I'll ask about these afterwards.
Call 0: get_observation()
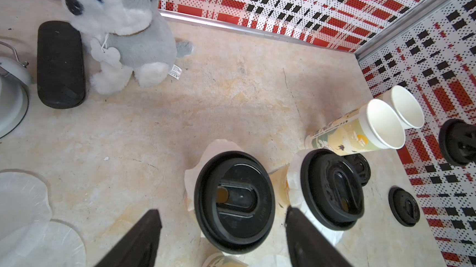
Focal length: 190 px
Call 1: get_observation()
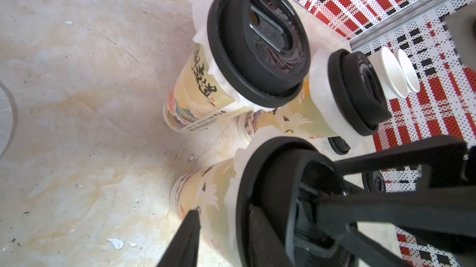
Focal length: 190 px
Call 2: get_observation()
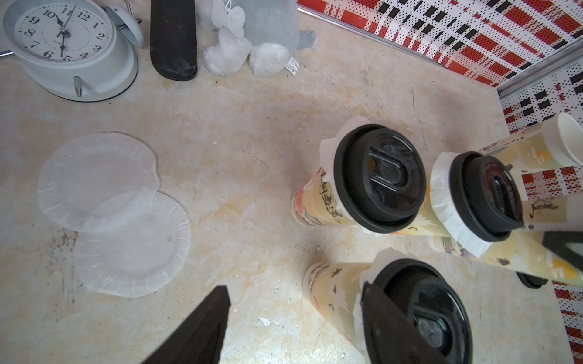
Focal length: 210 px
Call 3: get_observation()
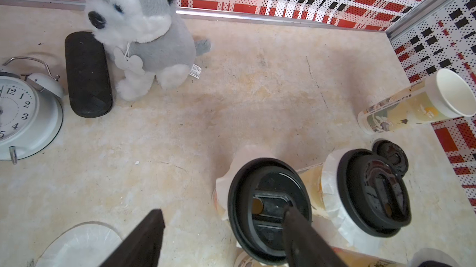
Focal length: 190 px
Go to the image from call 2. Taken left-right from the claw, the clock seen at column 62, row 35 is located twenty-seven centimetres left.
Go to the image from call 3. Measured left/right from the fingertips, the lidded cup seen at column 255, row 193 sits three centimetres right.
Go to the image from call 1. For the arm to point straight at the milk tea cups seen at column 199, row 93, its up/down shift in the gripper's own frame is three centimetres up.
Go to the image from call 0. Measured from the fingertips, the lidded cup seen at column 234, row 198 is nine centimetres away.
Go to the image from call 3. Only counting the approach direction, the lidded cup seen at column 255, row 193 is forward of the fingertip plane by six centimetres.
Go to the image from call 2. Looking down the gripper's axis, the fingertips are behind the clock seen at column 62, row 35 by twenty-two centimetres.
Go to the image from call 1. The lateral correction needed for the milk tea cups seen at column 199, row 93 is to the left.
